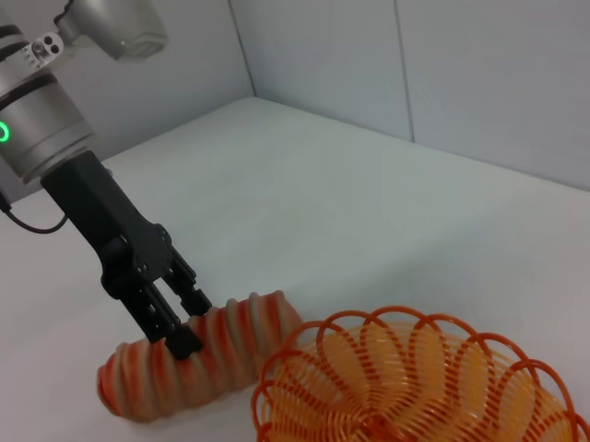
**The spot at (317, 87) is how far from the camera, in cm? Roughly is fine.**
77 cm

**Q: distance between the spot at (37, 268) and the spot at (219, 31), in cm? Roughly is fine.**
50 cm

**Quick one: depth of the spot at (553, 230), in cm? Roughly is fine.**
44 cm

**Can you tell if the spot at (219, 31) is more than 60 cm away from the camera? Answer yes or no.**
Yes

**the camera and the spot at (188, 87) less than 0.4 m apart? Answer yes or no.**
No

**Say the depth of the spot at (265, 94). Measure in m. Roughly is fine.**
0.93 m

